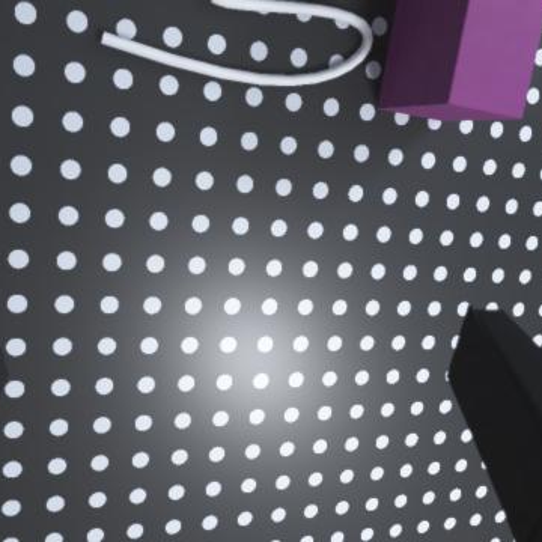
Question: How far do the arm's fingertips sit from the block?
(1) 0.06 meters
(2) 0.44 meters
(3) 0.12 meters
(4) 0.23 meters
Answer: 4

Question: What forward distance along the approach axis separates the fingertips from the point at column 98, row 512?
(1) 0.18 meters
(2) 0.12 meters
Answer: 2

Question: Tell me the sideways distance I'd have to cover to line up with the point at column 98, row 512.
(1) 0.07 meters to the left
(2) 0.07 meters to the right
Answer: 1

